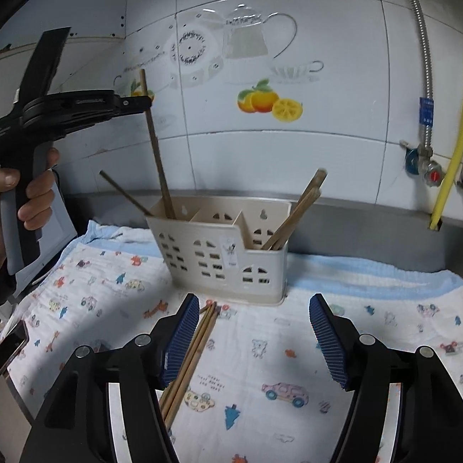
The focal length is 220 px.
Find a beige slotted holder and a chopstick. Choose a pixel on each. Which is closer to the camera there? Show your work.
Beige slotted holder: pixel (210, 249), depth: about 27.2 cm
Chopstick: pixel (168, 209), depth: about 32.1 cm
Comparison: 27.2 < 32.1
Answer: beige slotted holder
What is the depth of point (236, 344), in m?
0.269
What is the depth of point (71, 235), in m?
0.495
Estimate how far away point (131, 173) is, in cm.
42.7
